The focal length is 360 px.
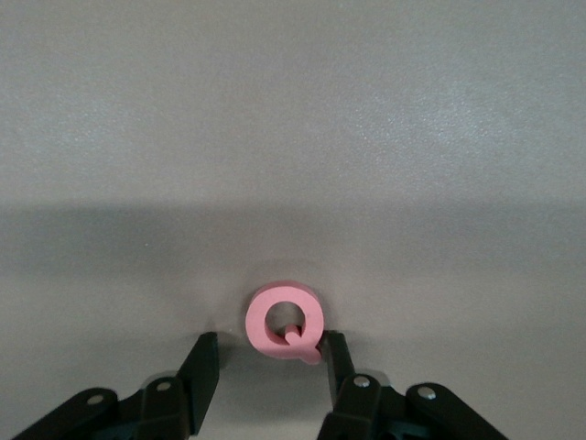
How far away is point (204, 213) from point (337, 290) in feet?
0.218

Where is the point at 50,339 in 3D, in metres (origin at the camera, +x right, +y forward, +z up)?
(-0.108, 0.155, -0.052)

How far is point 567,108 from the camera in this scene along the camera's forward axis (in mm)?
150

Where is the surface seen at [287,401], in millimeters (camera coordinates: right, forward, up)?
(-3, 162, -82)

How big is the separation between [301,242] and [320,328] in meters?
0.037

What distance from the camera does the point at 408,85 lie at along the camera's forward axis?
147mm

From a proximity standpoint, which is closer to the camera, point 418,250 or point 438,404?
point 438,404

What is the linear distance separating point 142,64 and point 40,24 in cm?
4.2

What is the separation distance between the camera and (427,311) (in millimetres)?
158

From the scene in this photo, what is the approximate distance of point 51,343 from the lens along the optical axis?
156 millimetres

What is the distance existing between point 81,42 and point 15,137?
48 mm

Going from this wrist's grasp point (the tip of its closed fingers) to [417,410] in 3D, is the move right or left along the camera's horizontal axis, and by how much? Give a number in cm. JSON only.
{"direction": "right", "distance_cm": 4.6}

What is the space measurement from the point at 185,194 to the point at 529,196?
14.9cm

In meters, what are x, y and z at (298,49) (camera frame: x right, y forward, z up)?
(0.002, 0.144, 0.070)

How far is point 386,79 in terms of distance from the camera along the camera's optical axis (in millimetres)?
147

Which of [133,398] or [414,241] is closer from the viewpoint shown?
[133,398]

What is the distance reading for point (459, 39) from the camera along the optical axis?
14.6 cm

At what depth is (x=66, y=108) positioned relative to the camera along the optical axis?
14.4cm

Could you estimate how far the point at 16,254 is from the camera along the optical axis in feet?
0.495

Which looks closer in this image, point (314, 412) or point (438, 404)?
point (438, 404)

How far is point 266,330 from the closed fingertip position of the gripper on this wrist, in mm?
17

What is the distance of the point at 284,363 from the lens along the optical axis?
0.160 meters

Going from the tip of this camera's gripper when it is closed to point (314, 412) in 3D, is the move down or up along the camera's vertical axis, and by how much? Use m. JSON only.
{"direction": "down", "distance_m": 0.028}

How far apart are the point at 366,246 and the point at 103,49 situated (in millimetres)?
136

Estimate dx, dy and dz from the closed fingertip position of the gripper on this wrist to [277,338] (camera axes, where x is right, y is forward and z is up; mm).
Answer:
(3, -9, 8)
